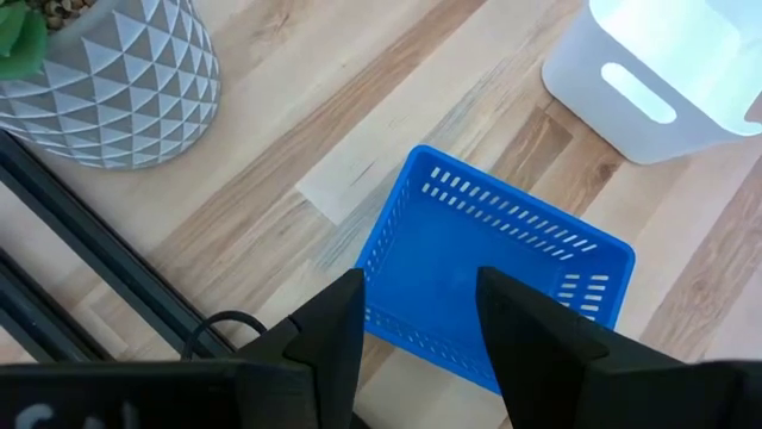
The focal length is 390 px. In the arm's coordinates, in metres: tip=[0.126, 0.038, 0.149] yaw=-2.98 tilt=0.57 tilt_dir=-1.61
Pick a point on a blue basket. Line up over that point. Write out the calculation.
Blue basket: at (458, 224)
Spot straight below the gripper: (371, 295)
Gap right in the image ~ 0.064 m
Gap up in the image ~ 0.050 m
Image right, in the arm's axes = (cos(yaw), sin(yaw)) = (cos(-2.98), sin(-2.98)) = (-0.987, -0.161)
Image up, in the arm's axes = (-sin(yaw), cos(yaw)) = (0.161, -0.987)
Move = gap right * image right + gap up * image up = 0.064 * (-0.987, -0.161) + 0.050 * (0.161, -0.987) = (-0.055, -0.060) m
New position = tip + move = (0.126, 0.038) + (-0.055, -0.060) = (0.071, -0.022) m
Distance to move = sqrt((-0.055)**2 + (-0.060)**2) = 0.081 m
Lined up before moving (within 0.02 m)? 0.081 >= 0.02, so no
